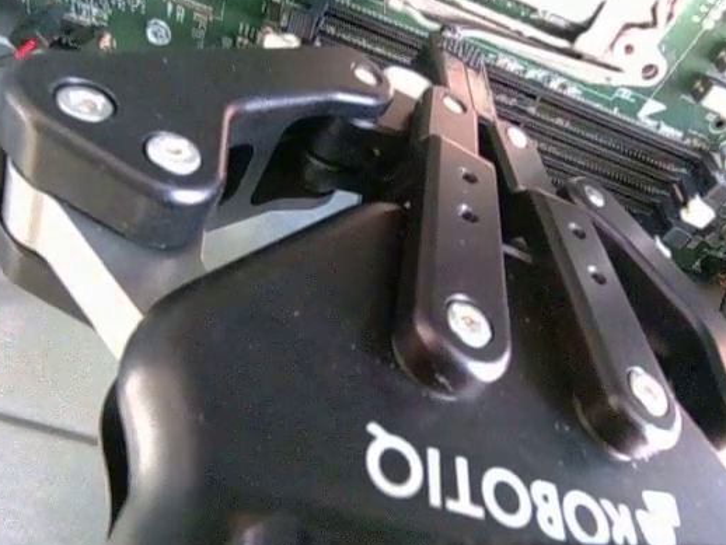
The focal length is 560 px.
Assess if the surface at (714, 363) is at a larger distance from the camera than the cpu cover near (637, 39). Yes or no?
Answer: No.
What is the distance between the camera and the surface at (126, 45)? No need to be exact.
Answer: 18 cm.
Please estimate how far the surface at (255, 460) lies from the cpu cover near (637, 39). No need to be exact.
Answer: 16 cm.
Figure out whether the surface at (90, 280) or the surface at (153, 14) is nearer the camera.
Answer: The surface at (90, 280).
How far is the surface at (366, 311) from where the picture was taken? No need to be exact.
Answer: 7 cm.
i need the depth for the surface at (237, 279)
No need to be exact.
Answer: 6 cm.
